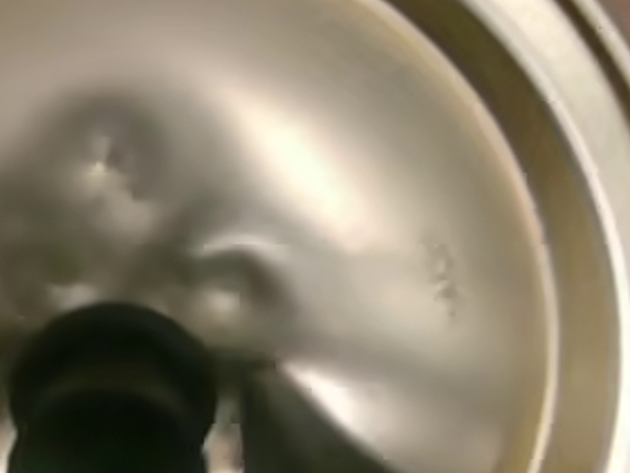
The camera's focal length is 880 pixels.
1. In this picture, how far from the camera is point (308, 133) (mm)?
Maybe 123 mm.
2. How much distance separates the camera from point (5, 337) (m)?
It's roughly 0.120 m from the lens.
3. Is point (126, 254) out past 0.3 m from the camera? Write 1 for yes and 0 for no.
0
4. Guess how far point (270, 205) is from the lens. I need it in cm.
Roughly 12.4 cm.
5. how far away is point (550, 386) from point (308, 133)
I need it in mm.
That's roughly 55 mm.
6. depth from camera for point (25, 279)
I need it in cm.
11.9 cm.
